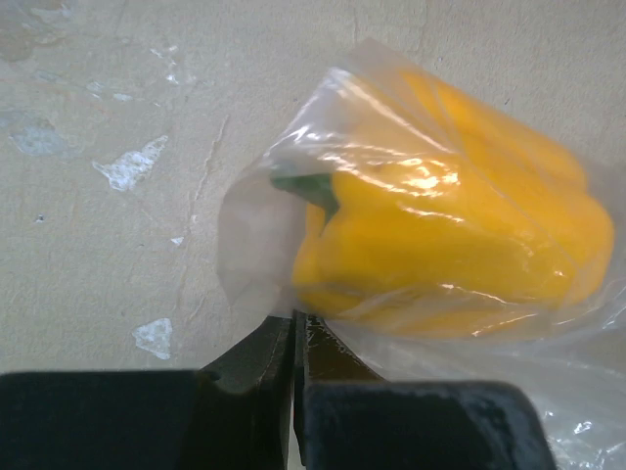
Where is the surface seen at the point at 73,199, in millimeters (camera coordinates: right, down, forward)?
(-98, -16, 151)

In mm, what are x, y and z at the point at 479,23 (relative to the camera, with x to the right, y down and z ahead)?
(65, -87, 152)

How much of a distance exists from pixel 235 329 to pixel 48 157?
101 millimetres

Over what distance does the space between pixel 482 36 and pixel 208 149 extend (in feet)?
0.39

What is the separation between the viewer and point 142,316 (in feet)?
0.51

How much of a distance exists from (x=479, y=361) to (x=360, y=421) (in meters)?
0.17

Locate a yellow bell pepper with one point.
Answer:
[440,246]

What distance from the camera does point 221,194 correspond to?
15.3cm

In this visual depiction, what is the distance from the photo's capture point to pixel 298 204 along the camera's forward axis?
0.506 ft

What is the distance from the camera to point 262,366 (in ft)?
0.26

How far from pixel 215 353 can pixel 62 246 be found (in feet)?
0.25

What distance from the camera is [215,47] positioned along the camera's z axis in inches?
5.84

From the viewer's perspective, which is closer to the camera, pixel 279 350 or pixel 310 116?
pixel 279 350

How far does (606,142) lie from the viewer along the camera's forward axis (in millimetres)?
158

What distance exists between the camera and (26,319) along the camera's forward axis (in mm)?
154

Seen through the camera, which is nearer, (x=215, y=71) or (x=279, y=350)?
(x=279, y=350)

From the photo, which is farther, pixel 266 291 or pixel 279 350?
pixel 266 291

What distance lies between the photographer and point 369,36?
0.494ft
